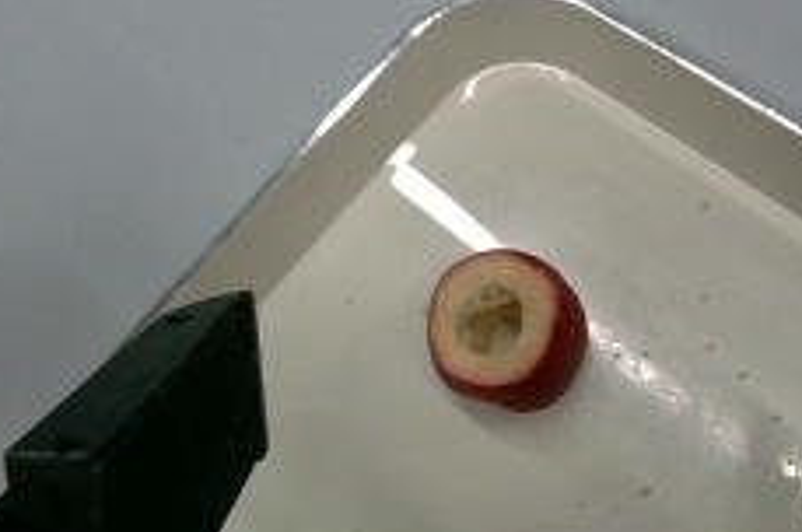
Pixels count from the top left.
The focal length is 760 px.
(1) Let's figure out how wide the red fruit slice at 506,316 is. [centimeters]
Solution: 3.0
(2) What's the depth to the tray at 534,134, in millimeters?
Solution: 174
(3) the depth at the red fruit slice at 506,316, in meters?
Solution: 0.146
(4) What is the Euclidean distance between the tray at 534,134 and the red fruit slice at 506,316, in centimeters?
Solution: 5.0
